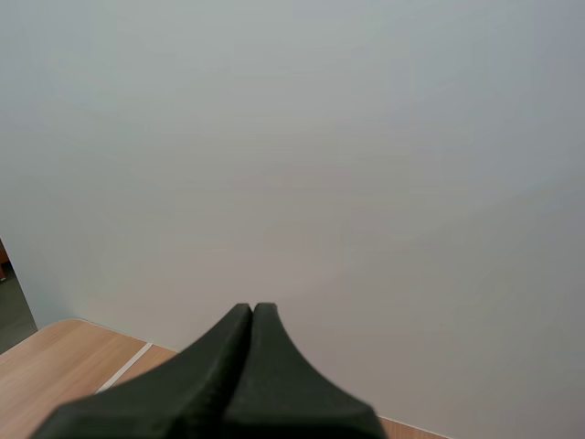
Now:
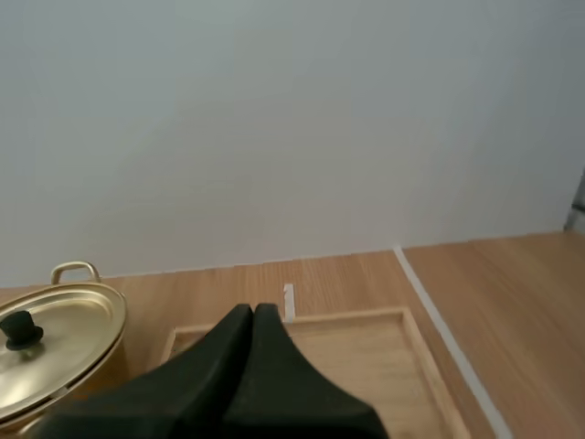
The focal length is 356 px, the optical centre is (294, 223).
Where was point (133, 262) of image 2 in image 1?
hidden
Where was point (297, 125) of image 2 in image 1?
[453, 321]
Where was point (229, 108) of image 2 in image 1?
[390, 288]
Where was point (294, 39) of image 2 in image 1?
[475, 254]
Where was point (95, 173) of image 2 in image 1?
[255, 296]
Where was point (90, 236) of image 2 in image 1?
hidden
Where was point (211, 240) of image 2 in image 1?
[334, 379]
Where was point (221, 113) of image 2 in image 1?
[380, 290]
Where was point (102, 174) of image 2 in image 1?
[260, 298]
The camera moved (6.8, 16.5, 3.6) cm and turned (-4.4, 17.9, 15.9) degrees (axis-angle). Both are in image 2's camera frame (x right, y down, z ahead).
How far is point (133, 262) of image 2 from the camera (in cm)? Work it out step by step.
Same point in image 1: hidden, so can't triangulate
Estimated depth ≈ 52.1 cm
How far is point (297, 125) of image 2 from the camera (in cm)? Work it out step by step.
Same point in image 1: (453, 321)
Lens distortion: small
Corrected for the turn = (453, 321) rotated by (4.4, -17.9, -15.9) degrees = (347, 257)
Shift in y = 257 - 125 = 132 px
Pixels from centre = 257 - 223 = 34 px
Depth = (focal length × move down - pixels from centre × move ahead) / shift = (356 × 16.5 - 34 × 3.6) / 132 = (5874 - 122.4) / 132 = 5751.6 / 132 = 43.6 cm
